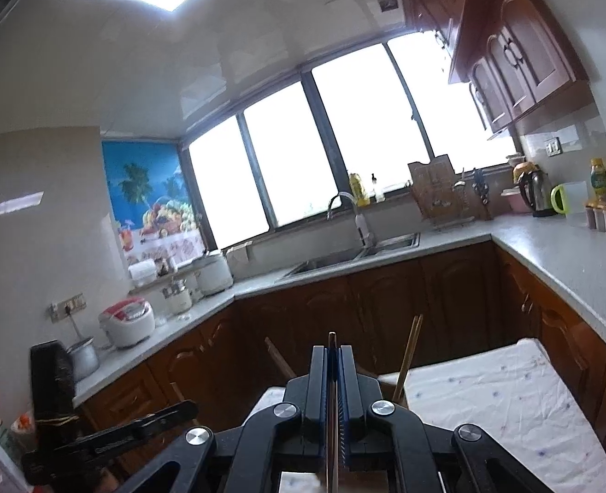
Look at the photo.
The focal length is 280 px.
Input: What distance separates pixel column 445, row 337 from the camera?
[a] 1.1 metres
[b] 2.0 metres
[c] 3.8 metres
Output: a
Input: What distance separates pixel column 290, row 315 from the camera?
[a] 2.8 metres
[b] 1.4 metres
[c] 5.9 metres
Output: b
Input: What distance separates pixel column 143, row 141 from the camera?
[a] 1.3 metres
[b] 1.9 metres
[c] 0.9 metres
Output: b
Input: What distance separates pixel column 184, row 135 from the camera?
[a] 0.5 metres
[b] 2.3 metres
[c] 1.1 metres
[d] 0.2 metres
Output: b
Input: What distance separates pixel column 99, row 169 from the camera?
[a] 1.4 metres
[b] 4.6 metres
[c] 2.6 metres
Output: a
